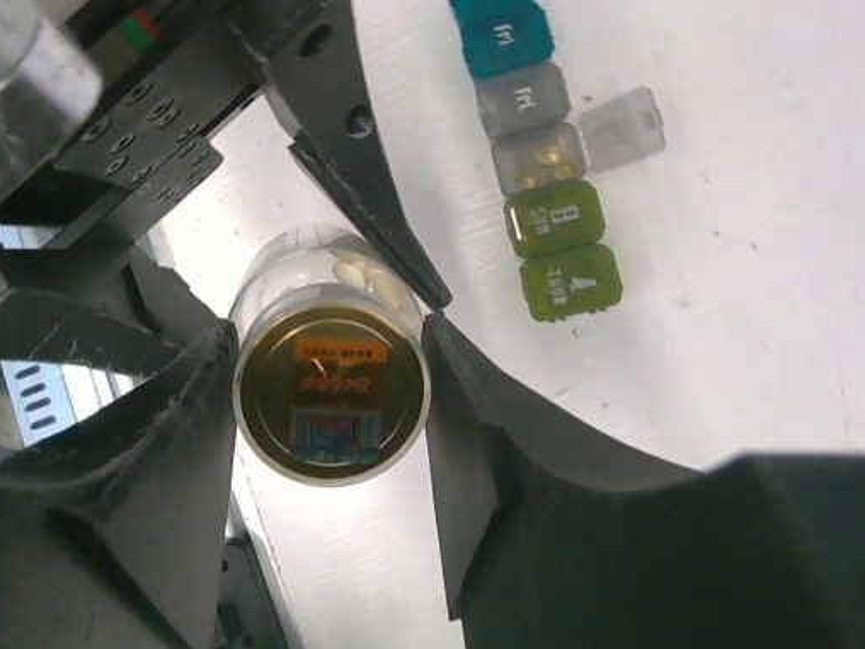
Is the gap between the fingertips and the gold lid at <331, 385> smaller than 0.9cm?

No.

